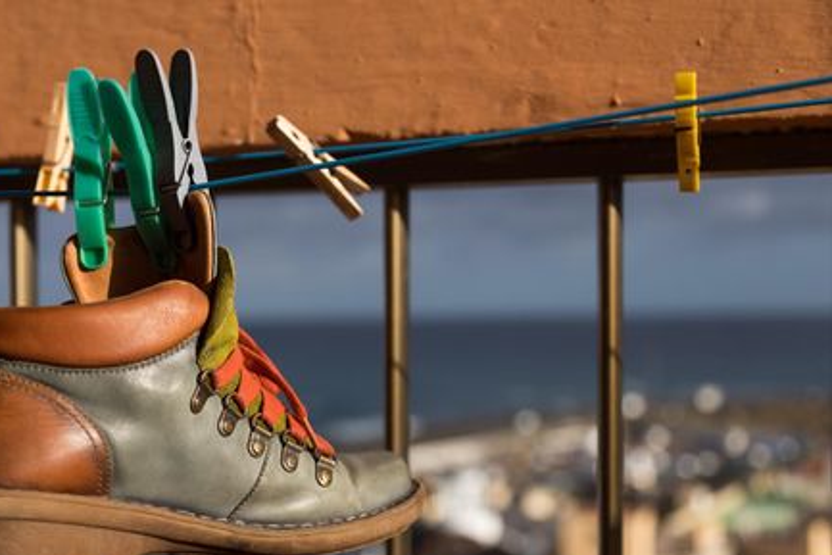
Measured from the camera, the boot sole is one thousand forty-nine millimetres away.
Along the camera's viewing axis, the point at (195, 31) is one thousand four hundred fifteen millimetres out.
The range from the camera to the plastic clothespin at (171, 135) is one thousand eighteen millimetres.
Straight-line distance, the boot sole at (116, 536) to the green clothespin at (89, 169): two hundred millimetres.
The green clothespin at (89, 169) has a depth from the camera of one thousand thirty-six millimetres.
From the lens, the point at (331, 8) is about one thousand three hundred eighty-one millimetres away.
The point at (139, 367) is at a depth of one thousand forty-two millimetres.
The point at (400, 175) appears at a camera distance of one thousand four hundred sixteen millimetres.
